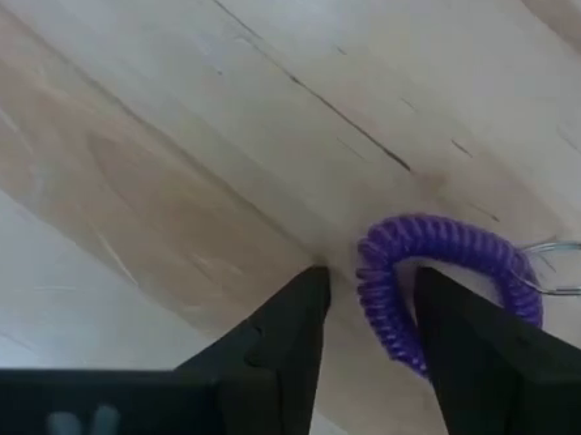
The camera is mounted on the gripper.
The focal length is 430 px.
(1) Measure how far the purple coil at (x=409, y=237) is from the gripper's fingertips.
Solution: About 1.8 centimetres.
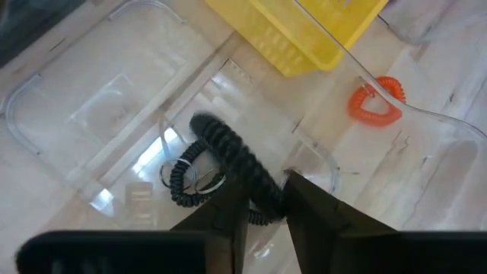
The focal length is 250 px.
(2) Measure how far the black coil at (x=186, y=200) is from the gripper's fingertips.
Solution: About 8.0 centimetres.
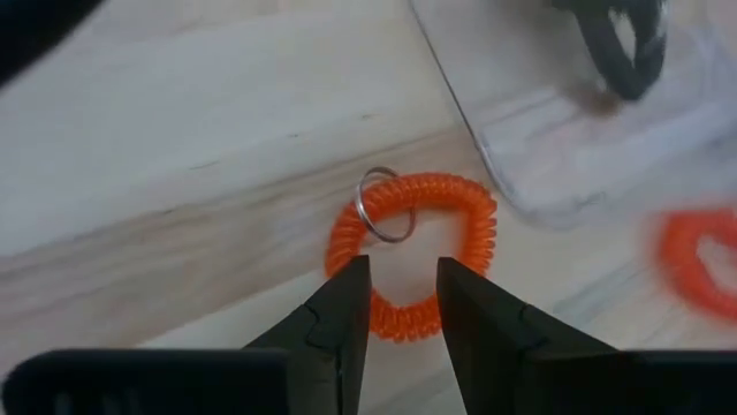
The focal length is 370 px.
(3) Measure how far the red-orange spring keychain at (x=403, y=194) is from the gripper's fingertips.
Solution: About 2.4 centimetres.
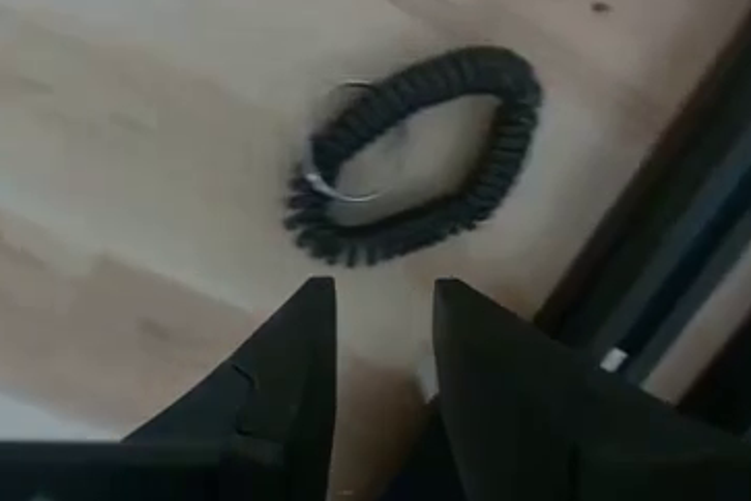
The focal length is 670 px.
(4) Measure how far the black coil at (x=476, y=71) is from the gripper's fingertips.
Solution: About 5.5 centimetres.
